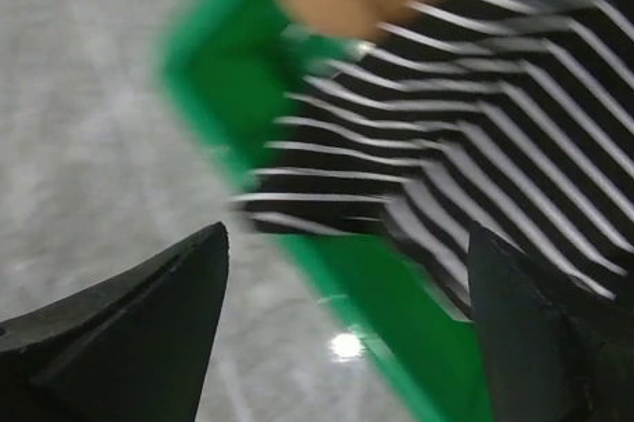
> How should the gripper move laterally to line up with the green tray @ (x=229, y=58): to the right or to the left?
Left.
> do the fingertips undershoot the green tray @ (x=229, y=58) when the gripper goes 0.2 metres forward? Write 1 for yes and 0 for no.
0
